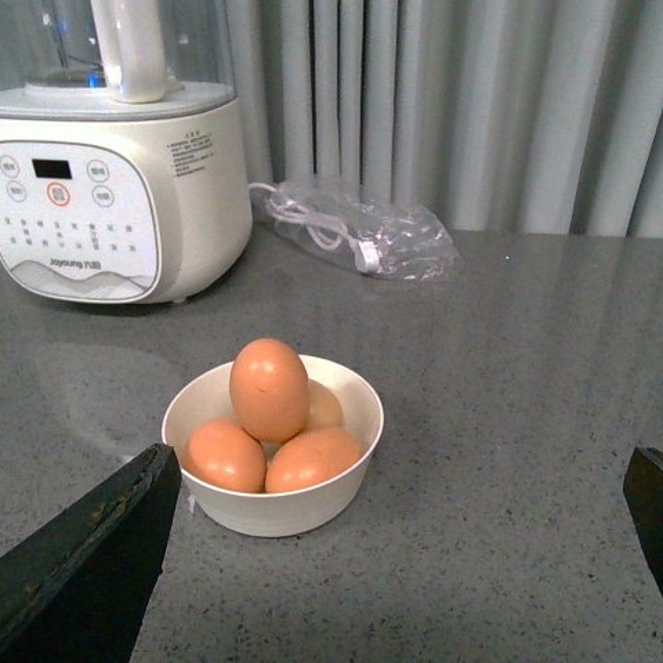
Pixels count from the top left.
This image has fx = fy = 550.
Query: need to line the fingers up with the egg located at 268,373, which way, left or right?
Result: left
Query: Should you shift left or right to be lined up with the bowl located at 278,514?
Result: left
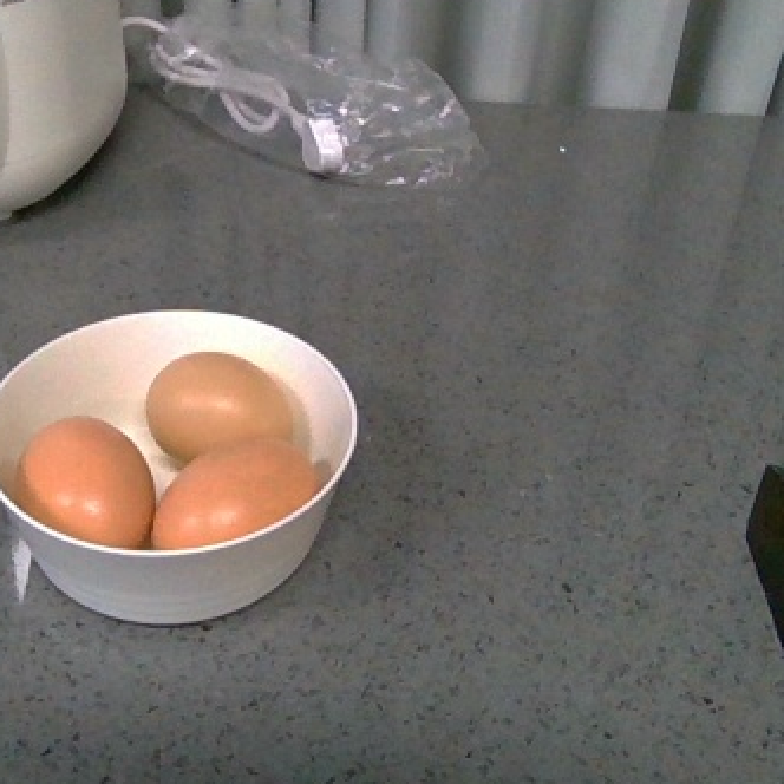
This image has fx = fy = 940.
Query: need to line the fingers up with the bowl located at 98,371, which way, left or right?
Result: left
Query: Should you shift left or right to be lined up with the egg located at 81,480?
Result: left
